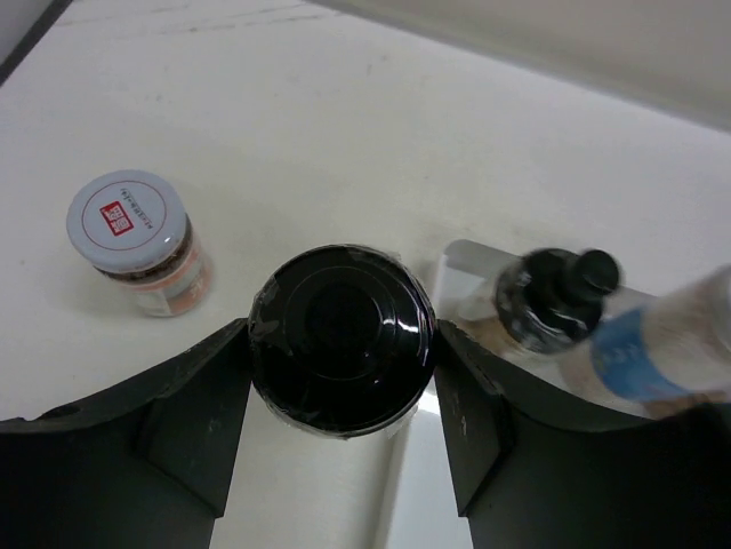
Estimate the extra distance from the camera to the spot at pixel (x=631, y=199) compared with the spot at pixel (x=506, y=520). Use mm.
Answer: 340
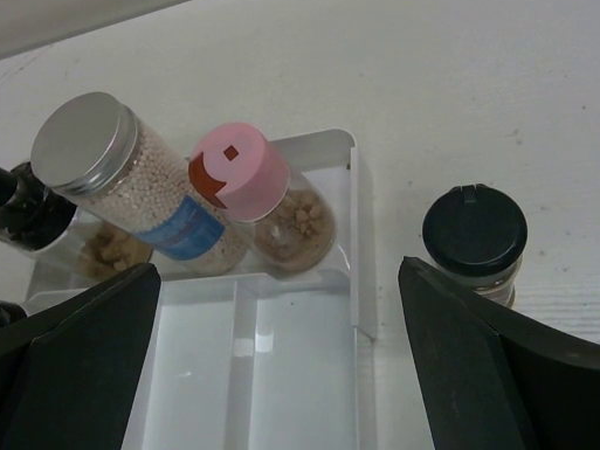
Estimate the extra distance from the camera to the spot at pixel (x=164, y=382) compared with the spot at pixel (x=464, y=279). Use mm.
Answer: 132
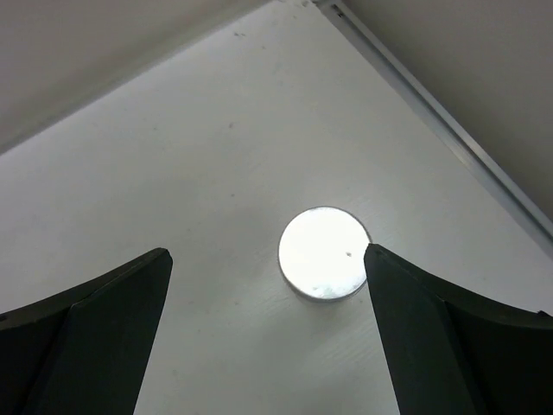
Estimate the extra distance from the camera to the spot at pixel (x=187, y=62) compared with the spot at pixel (x=92, y=385). Use mm.
Answer: 365
